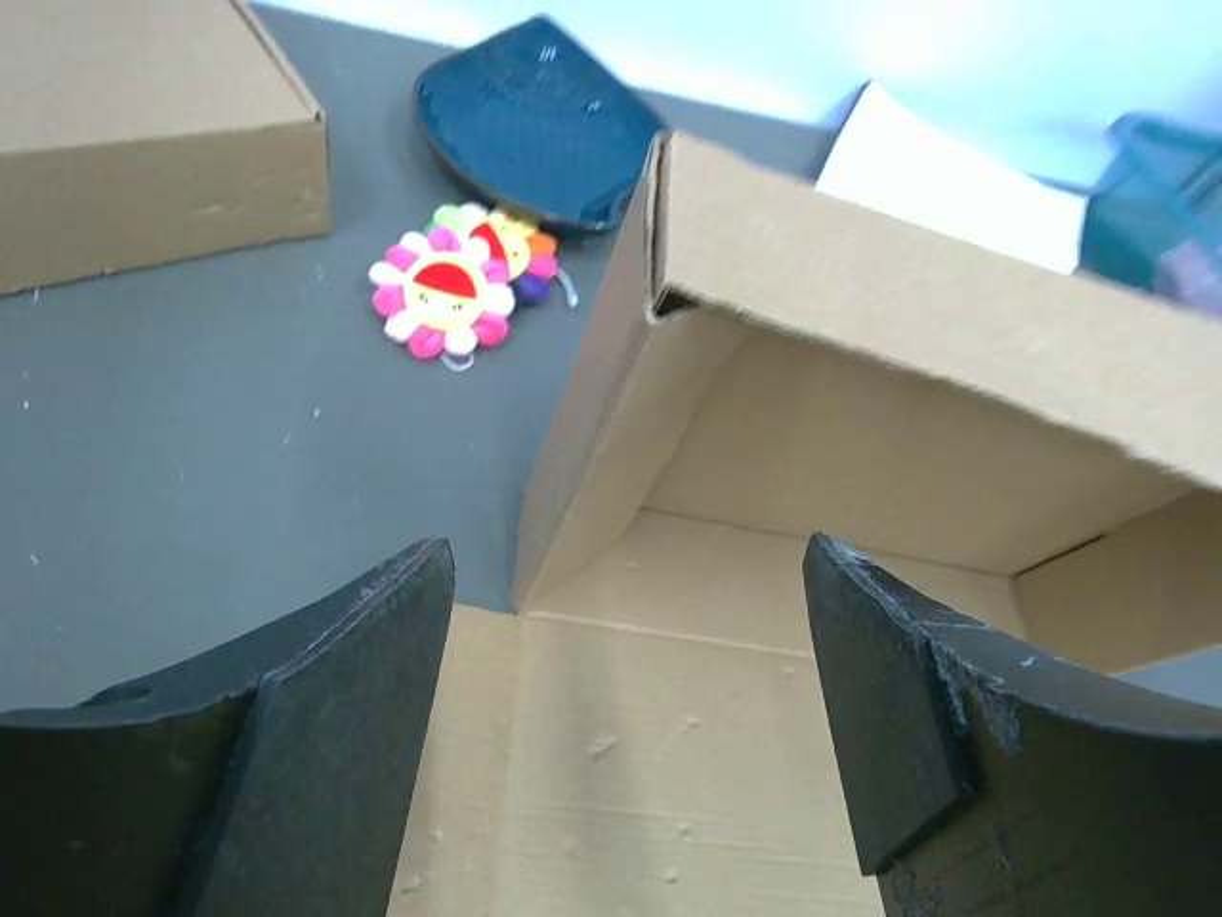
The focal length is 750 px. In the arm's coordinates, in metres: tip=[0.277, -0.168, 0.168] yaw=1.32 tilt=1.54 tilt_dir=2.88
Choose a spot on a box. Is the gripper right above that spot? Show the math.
Box: at (163, 134)
Where the gripper would land: (492, 764)
Gap right in the image ~ -0.172 m
Gap up in the image ~ 0.212 m
Image right, in the arm's axes = (cos(yaw), sin(yaw)) = (cos(1.32), sin(1.32)) = (0.248, 0.969)
Image up, in the arm's axes = (-sin(yaw), cos(yaw)) = (-0.969, 0.248)
Move = gap right * image right + gap up * image up = -0.172 * (0.248, 0.969) + 0.212 * (-0.969, 0.248) = (-0.248, -0.114) m
Goal = tip + move = (0.277, -0.168) + (-0.248, -0.114) = (0.029, -0.282) m
Length of the move = sqrt((-0.248)**2 + (-0.114)**2) = 0.273 m
Lined up (within 0.02 m)? 0.273 >= 0.02, so no
